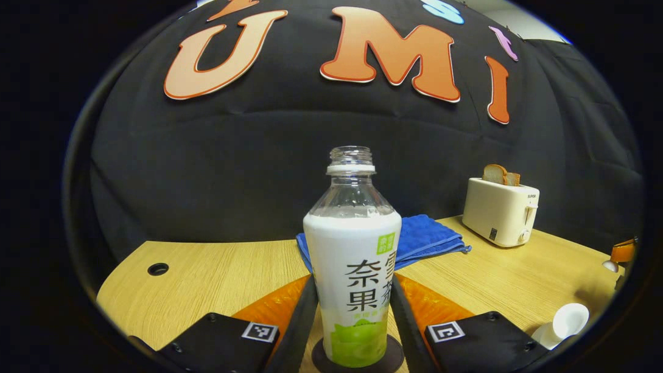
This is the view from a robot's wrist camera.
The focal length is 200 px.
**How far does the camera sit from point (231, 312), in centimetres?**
19.2 centimetres.

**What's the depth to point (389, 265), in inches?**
4.0 inches.

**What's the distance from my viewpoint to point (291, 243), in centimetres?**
43.7 centimetres.

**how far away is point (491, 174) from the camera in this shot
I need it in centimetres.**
41.6 centimetres.

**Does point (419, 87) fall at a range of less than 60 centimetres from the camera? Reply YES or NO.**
YES.

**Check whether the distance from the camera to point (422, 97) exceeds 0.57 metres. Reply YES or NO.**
NO.

